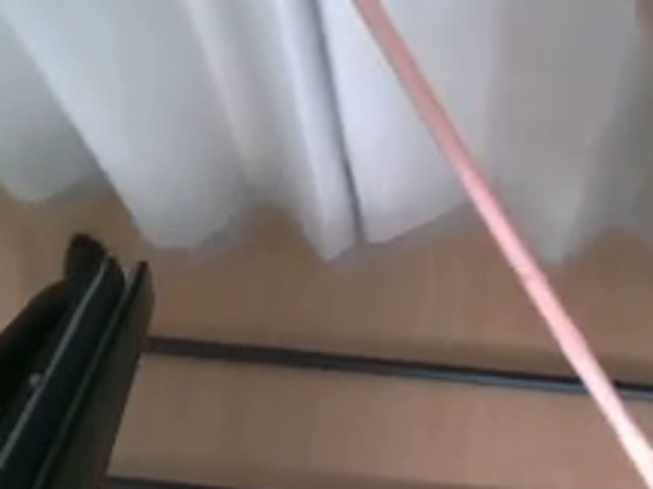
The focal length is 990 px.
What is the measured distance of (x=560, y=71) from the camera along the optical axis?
775 mm

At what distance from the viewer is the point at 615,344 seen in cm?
114.9

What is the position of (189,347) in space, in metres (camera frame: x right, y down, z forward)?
(-0.159, 0.122, 1.185)

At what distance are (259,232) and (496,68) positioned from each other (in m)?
0.47

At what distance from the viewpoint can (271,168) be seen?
108.8cm

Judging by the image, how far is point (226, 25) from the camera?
0.81 meters

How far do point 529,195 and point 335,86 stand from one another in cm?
32.2

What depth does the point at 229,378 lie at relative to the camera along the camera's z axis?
1.18m

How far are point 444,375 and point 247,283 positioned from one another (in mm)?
262

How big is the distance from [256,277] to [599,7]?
0.64 meters

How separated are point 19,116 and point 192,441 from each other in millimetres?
402

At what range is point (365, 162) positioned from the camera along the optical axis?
0.92 m

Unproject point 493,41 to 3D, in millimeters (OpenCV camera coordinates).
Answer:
(134, -163, 807)

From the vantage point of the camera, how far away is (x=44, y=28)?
0.76 meters

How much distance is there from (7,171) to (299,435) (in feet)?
1.42

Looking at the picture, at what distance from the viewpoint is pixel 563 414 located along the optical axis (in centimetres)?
112.9

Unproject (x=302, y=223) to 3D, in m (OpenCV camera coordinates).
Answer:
(-0.027, -0.024, 1.170)

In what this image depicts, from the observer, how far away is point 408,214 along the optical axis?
111.5cm

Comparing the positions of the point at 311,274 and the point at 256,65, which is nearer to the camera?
the point at 256,65

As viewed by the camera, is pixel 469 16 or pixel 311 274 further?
pixel 311 274
